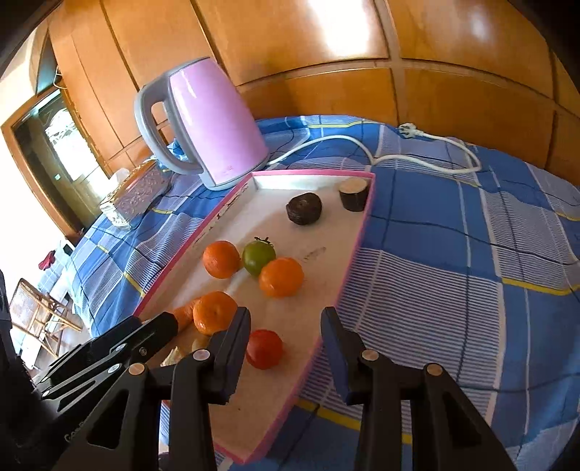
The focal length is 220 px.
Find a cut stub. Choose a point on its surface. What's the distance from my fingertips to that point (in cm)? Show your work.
Where the fingertips would meet: at (287, 314), depth ≈ 12.9 cm
Cut stub: at (354, 194), depth ≈ 22.5 cm
Forward = object depth - fingertip depth = 22.5 - 12.9 = 9.6 cm
Right of the fingertips ≈ 7.3 cm
Down from the fingertips ≈ -9.9 cm
Total distance = √(forward² + right² + down²) = √(9.6² + 7.3² + (-9.9)²) = 15.6 cm
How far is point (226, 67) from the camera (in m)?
0.388
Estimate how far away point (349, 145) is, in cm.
36.8
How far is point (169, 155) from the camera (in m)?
0.288
